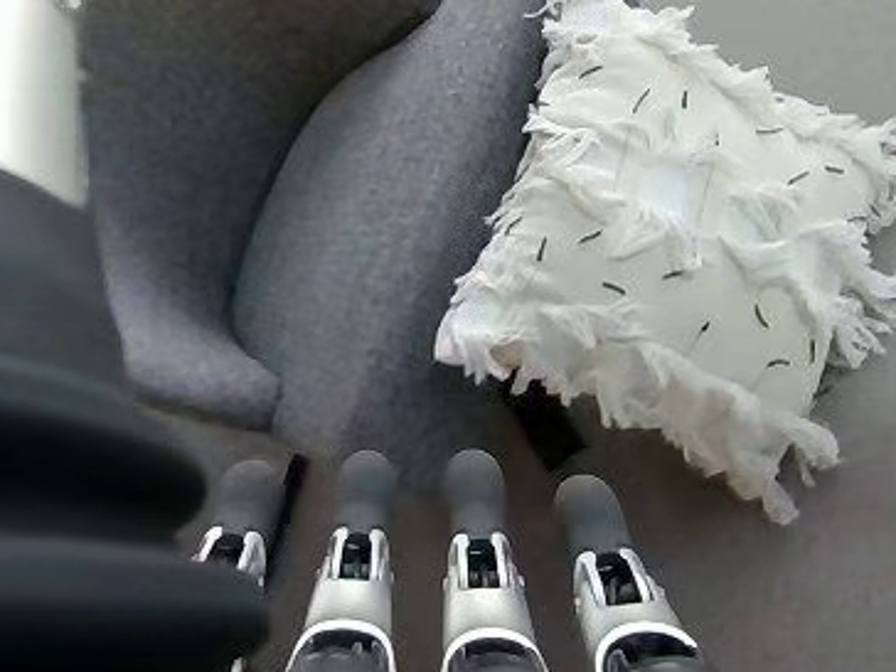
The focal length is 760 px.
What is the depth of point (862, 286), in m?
0.761
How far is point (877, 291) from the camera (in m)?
0.764
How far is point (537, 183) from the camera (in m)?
0.730
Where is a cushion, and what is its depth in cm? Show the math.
Location: (675, 269)
Opposite edges: (522, 165), (879, 336)
Apparent span = √((879 − 522)² + (336 − 165)²) = 396 px
Physical span ≈ 39.1 cm
Depth = focal length × physical span ÷ apparent span = 760 × 39.1 ÷ 396 = 75.0 cm
